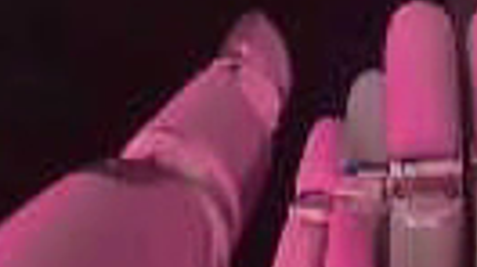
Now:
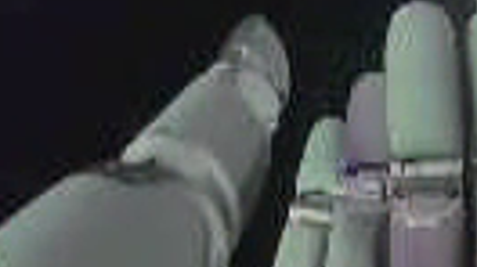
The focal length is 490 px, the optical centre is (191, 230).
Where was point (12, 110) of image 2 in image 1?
[22, 104]
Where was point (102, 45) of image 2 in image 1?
[112, 38]
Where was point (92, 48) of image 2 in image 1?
[101, 41]
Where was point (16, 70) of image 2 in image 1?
[25, 64]
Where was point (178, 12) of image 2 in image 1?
[188, 4]
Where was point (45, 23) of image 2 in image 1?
[54, 17]
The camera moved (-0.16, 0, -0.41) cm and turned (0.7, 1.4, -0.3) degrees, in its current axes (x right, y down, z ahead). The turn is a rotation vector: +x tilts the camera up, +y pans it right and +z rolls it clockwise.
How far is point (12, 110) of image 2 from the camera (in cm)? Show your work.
Match in image 1: (22, 104)
Lens distortion: too large to triangulate
Depth by eye ≈ 86.9 cm
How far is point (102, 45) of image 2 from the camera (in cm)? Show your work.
Match in image 1: (112, 38)
Lens distortion: too large to triangulate
Depth by eye ≈ 87.6 cm
